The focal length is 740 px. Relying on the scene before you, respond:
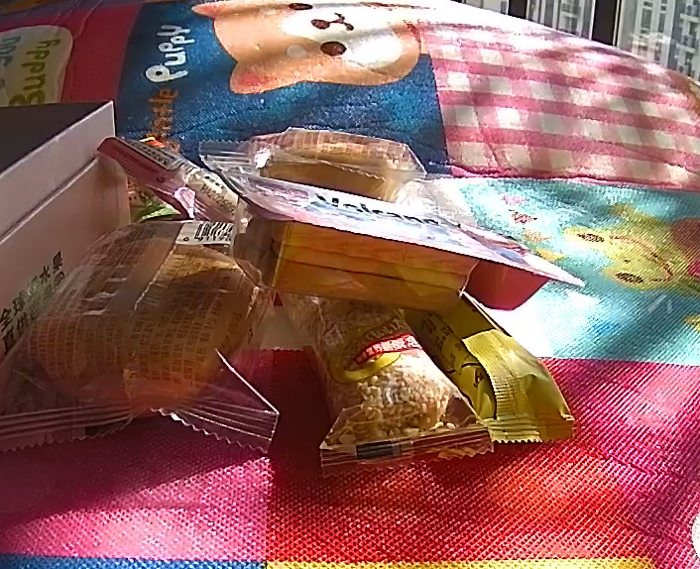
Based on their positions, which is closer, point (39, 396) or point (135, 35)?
point (39, 396)

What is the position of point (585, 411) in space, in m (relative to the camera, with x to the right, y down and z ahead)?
(0.077, 0.039, 0.230)

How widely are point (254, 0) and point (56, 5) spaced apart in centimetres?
16.8

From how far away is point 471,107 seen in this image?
467 millimetres

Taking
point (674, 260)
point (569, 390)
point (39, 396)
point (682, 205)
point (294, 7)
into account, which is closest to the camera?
point (39, 396)

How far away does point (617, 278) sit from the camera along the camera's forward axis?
1.091 ft

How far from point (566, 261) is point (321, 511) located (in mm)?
211

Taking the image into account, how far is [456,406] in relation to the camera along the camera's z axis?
0.20 meters

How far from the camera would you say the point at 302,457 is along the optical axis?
20.0cm

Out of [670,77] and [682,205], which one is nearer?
[682,205]

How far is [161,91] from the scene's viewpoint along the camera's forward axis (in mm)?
452

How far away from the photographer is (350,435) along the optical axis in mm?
191

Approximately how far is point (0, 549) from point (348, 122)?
347 mm

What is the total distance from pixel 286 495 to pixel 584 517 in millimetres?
81

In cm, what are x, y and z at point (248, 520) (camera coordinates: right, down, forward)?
(-2.5, 5.9, 17.7)

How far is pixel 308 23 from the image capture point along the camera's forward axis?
0.51m

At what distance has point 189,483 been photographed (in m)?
0.19

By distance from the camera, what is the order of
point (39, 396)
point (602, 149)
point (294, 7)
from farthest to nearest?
1. point (294, 7)
2. point (602, 149)
3. point (39, 396)

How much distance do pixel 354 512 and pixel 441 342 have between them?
0.07 meters

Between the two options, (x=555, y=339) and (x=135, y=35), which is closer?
(x=555, y=339)

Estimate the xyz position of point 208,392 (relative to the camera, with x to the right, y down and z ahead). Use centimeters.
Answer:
(-3.6, 2.7, 18.7)

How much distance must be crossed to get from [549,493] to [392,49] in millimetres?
372

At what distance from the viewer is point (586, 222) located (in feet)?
1.29
